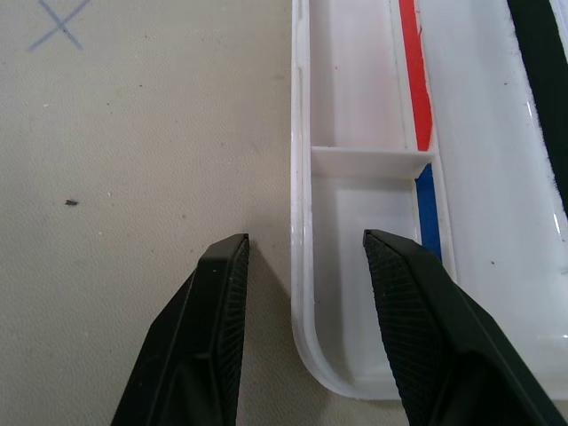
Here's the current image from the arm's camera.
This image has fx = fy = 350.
The point at x=106, y=111 is less than 20cm from camera, true? (Y/N)
Y
Is the point at x=438, y=295 more distant from the camera than 14cm? (Y/N)
N
Give me the depth of the point at x=247, y=66. (in cm)
12.5
In this picture, how far from the camera is the point at x=197, y=142, in cm?
11.4
the depth at the point at x=390, y=18, in cm?
13.4
how far away is the point at x=167, y=124 from the camera in this shot
(in cm)
11.6
